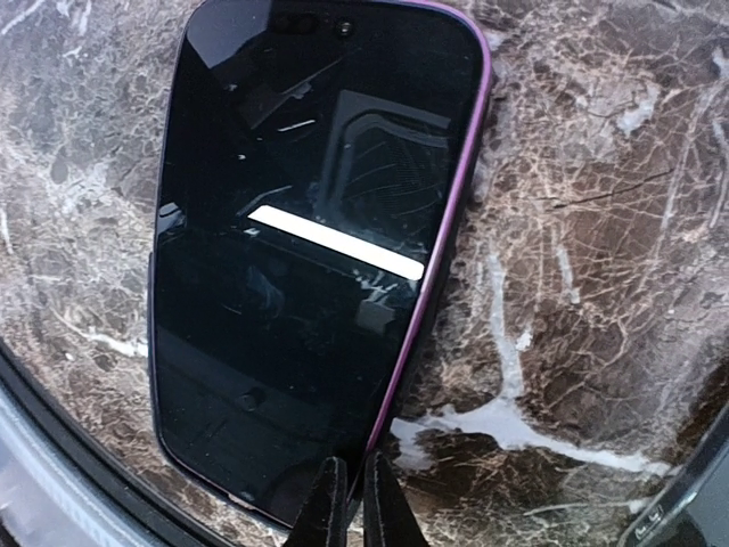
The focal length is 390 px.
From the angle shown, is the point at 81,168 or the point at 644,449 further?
the point at 81,168

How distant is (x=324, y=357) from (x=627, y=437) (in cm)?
8.3

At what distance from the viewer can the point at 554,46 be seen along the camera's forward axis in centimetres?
7.1

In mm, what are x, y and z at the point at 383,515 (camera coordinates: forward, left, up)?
(66, -6, -47)

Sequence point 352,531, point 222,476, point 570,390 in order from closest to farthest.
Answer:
point 352,531 → point 570,390 → point 222,476

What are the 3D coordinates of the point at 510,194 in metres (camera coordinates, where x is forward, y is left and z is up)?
(0.081, -0.035, 0.018)

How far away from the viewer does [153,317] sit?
0.10 metres

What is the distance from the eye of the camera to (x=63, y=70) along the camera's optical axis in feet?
0.40

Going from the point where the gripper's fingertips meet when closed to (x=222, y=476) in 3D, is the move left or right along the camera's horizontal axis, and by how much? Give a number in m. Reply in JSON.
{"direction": "left", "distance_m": 0.044}

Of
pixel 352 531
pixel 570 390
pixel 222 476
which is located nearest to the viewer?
pixel 352 531

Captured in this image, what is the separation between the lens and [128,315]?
0.13 meters

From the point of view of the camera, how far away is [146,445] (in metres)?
0.14

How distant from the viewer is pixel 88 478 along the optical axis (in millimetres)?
175

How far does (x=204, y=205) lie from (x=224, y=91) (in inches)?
1.05

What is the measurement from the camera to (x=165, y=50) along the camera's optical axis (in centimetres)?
10.3

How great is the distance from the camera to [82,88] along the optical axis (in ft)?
0.39

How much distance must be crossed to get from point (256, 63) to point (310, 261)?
4.4 centimetres

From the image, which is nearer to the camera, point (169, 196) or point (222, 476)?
point (169, 196)

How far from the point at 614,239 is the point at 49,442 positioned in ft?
1.00

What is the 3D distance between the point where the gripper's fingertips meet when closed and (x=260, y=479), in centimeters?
3.3

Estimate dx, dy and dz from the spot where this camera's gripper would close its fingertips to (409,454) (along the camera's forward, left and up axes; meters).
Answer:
(0.007, -0.015, 0.002)

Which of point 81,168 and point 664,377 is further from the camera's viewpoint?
point 81,168

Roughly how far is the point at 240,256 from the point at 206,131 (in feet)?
0.10

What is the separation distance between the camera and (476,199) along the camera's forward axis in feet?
0.28

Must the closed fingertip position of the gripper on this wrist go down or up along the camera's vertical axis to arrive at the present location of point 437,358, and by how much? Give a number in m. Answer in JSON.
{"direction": "up", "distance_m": 0.031}

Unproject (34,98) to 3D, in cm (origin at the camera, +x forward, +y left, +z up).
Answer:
(13.3, 15.6, 8.6)

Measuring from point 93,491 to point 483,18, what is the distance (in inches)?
11.13
